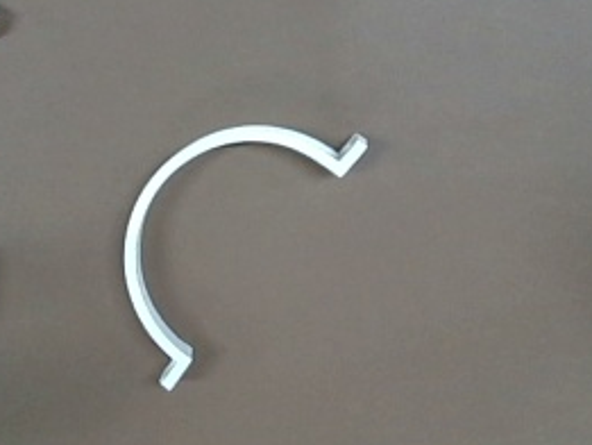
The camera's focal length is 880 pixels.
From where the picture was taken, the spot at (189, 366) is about 22.4 inches away.
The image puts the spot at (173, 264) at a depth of 22.0 inches.
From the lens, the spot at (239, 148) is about 21.5 inches away.
